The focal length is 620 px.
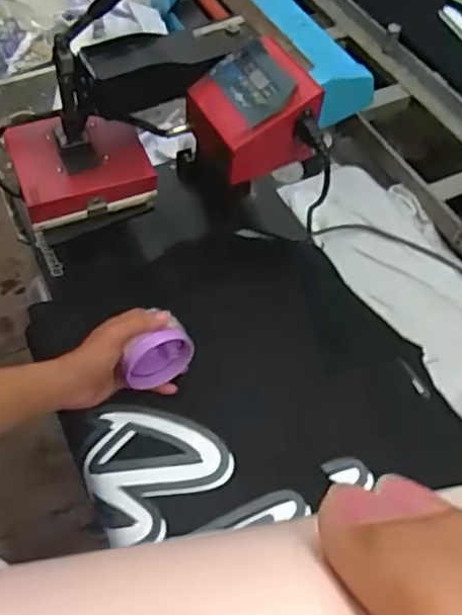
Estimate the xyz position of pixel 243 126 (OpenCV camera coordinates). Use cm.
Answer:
(1.4, -20.2, 67.8)

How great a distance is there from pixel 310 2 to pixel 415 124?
2.327ft

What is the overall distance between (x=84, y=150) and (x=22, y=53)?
56.4 centimetres

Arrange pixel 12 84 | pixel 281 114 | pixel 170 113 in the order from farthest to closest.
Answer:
1. pixel 12 84
2. pixel 170 113
3. pixel 281 114

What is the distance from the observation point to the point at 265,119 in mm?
666

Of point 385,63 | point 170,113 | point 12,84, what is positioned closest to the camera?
point 170,113

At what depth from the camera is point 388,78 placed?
1.20 m

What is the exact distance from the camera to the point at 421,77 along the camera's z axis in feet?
3.94

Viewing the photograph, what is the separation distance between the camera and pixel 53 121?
74.9 cm

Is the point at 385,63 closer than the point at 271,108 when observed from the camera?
No

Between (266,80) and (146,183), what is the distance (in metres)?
0.19

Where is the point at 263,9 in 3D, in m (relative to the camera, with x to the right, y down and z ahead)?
(0.063, -0.562, 1.133)

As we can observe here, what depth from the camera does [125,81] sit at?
2.230ft

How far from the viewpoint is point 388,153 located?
107.2cm

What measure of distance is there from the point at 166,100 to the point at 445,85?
2.245 ft

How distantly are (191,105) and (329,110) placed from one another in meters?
0.39

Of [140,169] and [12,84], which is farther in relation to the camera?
[12,84]

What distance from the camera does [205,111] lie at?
0.70 meters

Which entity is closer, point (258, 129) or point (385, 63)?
point (258, 129)

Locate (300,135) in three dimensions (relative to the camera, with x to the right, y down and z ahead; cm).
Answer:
(7.9, -19.8, 70.1)

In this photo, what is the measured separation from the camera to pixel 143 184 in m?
0.74

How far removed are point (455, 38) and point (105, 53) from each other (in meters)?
0.88

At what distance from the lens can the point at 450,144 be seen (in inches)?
75.33
